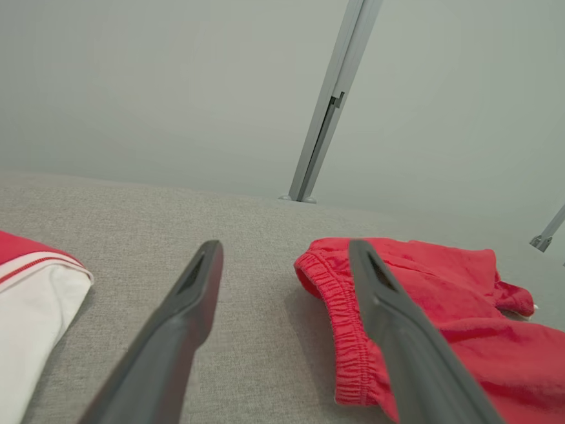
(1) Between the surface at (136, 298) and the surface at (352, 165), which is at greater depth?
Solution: The surface at (352, 165).
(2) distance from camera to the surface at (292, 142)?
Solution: 71.5 cm.
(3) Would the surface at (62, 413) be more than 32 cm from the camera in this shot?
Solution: No.
